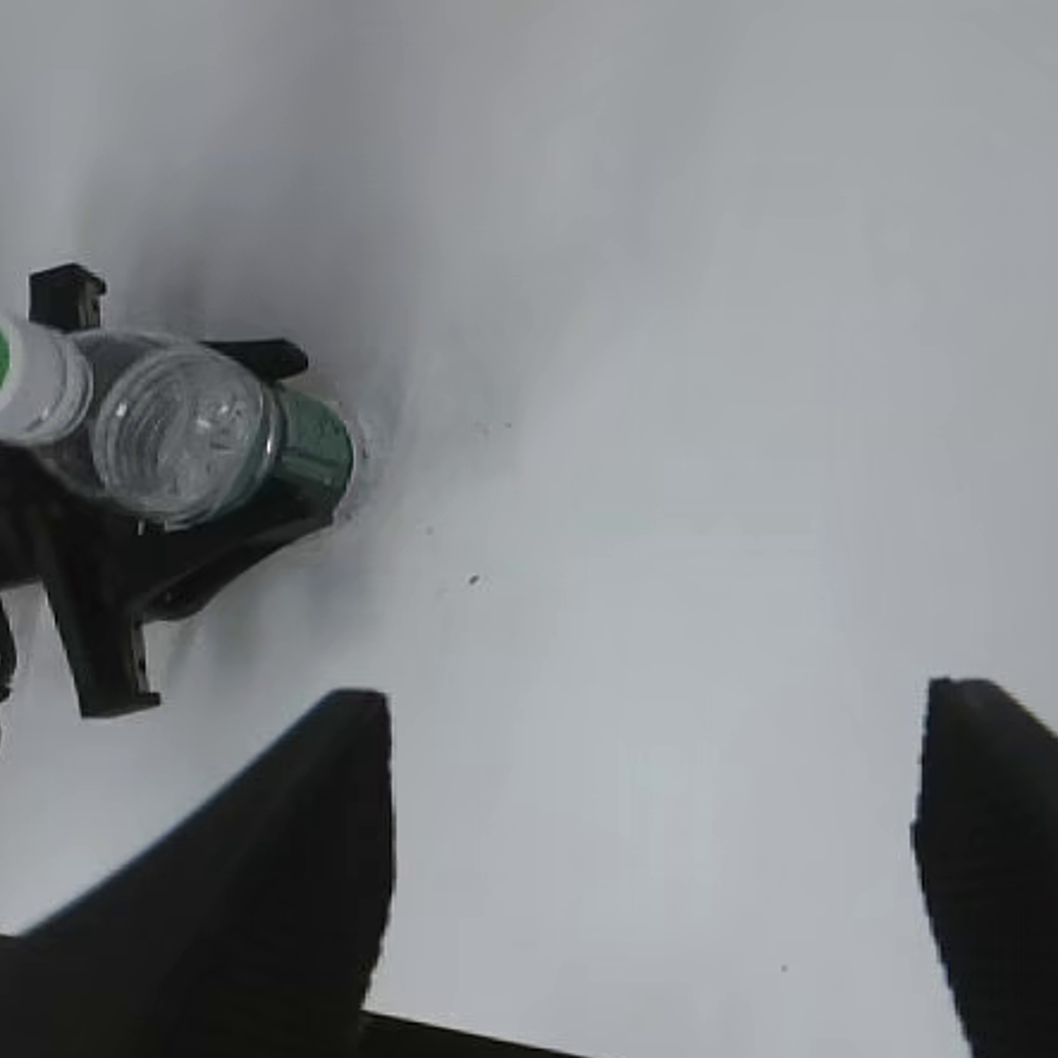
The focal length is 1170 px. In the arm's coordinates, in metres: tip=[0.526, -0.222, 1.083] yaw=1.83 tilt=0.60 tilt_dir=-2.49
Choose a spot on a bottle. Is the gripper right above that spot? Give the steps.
Bottle: at (201, 435)
Going straight down, the gripper lands at: (857, 700)
Gap right in the picture: about -0.189 m
Gap up in the picture: about 0.083 m
Picture right, in the arm's axes = (cos(yaw), sin(yaw)) = (cos(1.83), sin(1.83)) = (-0.256, 0.967)
Picture up, in the arm's axes = (-sin(yaw), cos(yaw)) = (-0.967, -0.256)
Move = gap right * picture right + gap up * picture up = -0.189 * (-0.256, 0.967) + 0.083 * (-0.967, -0.256) = (-0.032, -0.204) m
New position = tip + move = (0.526, -0.222) + (-0.032, -0.204) = (0.494, -0.426) m
Distance to move = sqrt((-0.032)^2 + (-0.204)^2) = 0.206 m
Lined up (within 0.02 m)? 0.206 >= 0.02, so no
